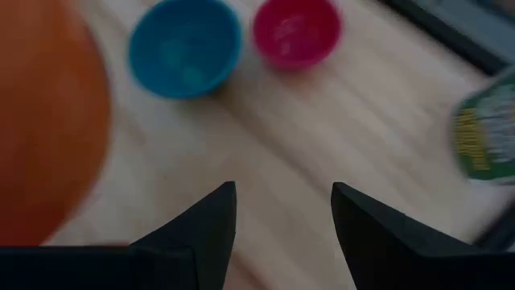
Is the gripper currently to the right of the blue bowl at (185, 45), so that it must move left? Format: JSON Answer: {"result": true}
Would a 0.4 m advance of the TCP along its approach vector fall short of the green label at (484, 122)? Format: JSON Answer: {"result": false}
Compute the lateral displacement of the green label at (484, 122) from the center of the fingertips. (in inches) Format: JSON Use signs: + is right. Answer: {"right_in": 8.3}
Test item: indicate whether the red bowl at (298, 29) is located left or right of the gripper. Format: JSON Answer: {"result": "right"}
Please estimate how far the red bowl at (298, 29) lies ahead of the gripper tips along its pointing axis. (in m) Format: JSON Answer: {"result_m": 0.304}
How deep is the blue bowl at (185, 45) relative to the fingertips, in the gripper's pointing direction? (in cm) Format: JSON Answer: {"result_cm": 32.1}
